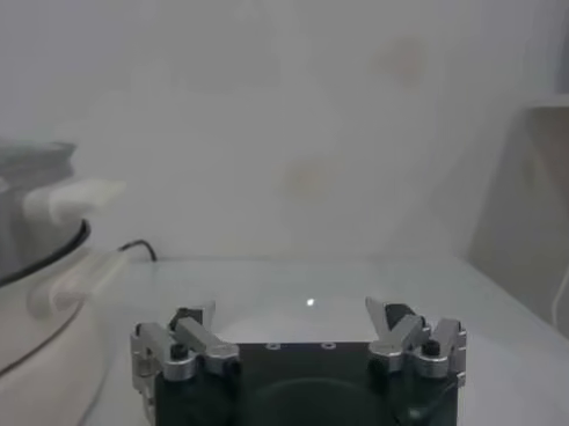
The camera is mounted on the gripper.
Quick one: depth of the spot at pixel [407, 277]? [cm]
~57.9 centimeters.
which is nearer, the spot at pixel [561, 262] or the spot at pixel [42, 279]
The spot at pixel [42, 279].
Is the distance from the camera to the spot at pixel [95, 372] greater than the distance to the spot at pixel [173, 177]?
No.
